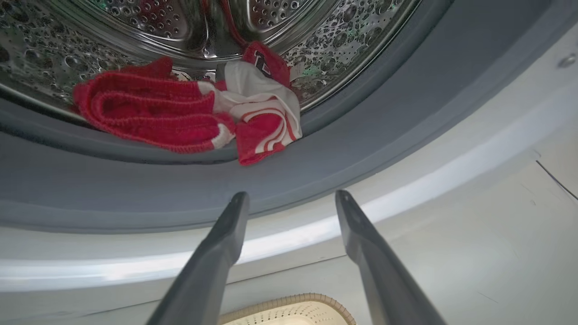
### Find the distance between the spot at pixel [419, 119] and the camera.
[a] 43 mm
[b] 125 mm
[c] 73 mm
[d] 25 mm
b

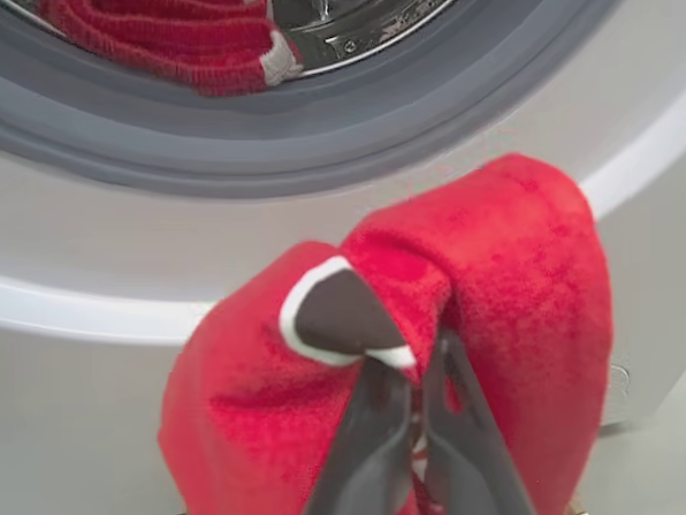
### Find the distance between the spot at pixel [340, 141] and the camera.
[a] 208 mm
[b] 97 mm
a

